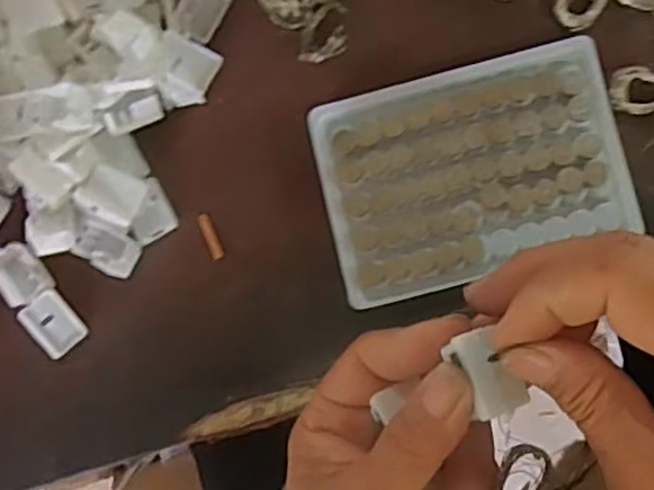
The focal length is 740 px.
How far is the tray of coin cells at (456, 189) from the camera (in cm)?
32.4
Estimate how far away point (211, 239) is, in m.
0.338
